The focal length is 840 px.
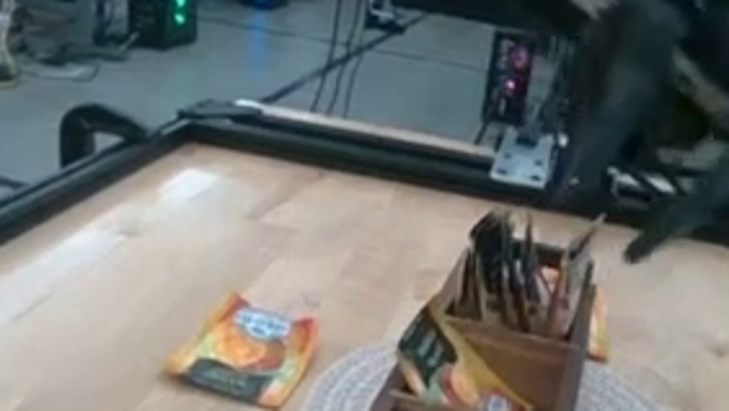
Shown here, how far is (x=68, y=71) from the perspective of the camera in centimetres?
376.2

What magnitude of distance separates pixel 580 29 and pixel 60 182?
1.363 feet

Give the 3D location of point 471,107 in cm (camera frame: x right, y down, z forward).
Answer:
(43.4, -38.2, 334.9)

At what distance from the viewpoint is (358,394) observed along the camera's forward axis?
0.424 meters

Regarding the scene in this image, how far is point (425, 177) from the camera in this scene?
0.732 metres

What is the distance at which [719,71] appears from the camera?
0.297 meters

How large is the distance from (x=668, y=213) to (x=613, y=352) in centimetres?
22.4

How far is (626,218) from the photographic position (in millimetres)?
698

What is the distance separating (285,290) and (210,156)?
24.6cm

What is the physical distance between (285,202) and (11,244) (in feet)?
0.647

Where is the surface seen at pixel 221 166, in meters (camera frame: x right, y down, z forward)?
(-0.116, -0.030, 0.724)

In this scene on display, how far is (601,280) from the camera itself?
58.8cm

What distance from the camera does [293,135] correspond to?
2.527ft

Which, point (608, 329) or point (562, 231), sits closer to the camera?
point (608, 329)

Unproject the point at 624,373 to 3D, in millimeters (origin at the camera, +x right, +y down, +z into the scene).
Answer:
(152, 98, 469)

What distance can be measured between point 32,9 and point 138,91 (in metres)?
0.800

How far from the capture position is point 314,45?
4569 mm

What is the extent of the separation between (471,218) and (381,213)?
0.246 feet

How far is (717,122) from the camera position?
0.303m
